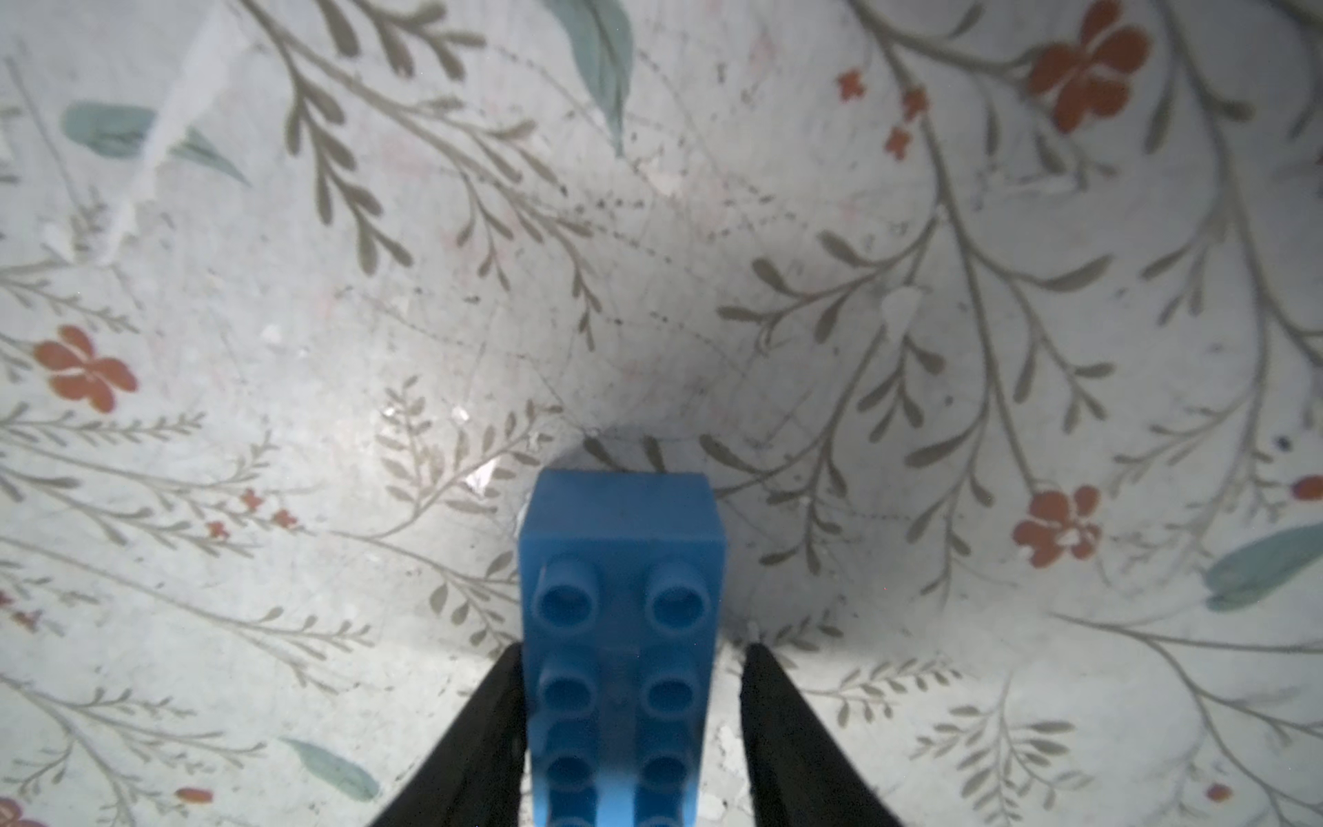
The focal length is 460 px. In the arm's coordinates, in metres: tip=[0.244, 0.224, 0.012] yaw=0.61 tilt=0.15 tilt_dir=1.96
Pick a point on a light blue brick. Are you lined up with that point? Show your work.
Light blue brick: pixel (620, 573)
Spot straight below the gripper: (644, 669)
Offset right in the picture ≈ -0.005 m
Offset up in the picture ≈ 0.034 m
Picture right, in the arm's axes = (cos(yaw), sin(yaw)) = (cos(0.61), sin(0.61)) = (0.820, 0.573)
Picture up, in the arm's axes = (-sin(yaw), cos(yaw)) = (-0.573, 0.820)
Move = offset right × picture right + offset up × picture up = -0.005 × (0.820, 0.573) + 0.034 × (-0.573, 0.820) = (-0.024, 0.025) m
Target = tip + move = (0.244, 0.224) + (-0.024, 0.025) = (0.220, 0.249) m
Length of the move = √((-0.024)² + 0.025²) = 0.035 m
Lined up (within 0.02 m)? 0.035 ≥ 0.02, so no
